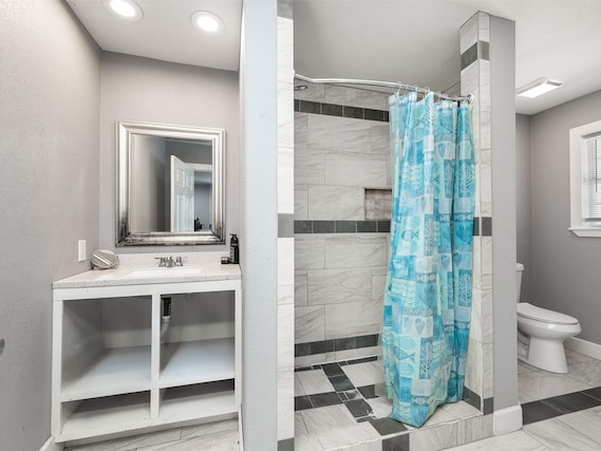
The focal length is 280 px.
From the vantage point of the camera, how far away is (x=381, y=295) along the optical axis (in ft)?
8.09

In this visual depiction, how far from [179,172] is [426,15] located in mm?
1924

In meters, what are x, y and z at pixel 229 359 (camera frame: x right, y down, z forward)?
(-0.45, 0.85, 1.77)

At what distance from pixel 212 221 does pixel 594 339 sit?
353 cm

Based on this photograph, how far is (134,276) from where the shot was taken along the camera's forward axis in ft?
5.33

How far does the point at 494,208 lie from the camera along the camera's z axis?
5.21 ft

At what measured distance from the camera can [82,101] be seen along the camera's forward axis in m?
1.72

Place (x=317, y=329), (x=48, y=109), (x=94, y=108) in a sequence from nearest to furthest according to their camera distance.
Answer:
(x=48, y=109) → (x=94, y=108) → (x=317, y=329)

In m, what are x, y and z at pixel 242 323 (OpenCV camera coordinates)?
(-0.32, 0.55, 1.54)

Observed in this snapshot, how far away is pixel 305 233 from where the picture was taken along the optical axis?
2.29 m

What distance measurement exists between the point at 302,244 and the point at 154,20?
177 centimetres

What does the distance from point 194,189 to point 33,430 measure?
1.54 metres

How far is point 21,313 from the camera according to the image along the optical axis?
1.22 metres

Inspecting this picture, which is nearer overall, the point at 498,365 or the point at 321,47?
the point at 498,365

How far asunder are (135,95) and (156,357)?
180 centimetres

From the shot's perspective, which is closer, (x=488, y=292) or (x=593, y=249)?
(x=488, y=292)

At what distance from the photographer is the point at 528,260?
2982 mm

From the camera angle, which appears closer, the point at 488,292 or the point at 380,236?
the point at 488,292

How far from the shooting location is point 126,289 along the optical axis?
1.49 meters

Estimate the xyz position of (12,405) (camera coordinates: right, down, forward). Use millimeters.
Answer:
(-1192, 743, 1166)

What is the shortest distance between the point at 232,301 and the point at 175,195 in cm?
92

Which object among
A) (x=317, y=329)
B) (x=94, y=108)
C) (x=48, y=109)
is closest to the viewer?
(x=48, y=109)

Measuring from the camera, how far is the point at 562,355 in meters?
2.21
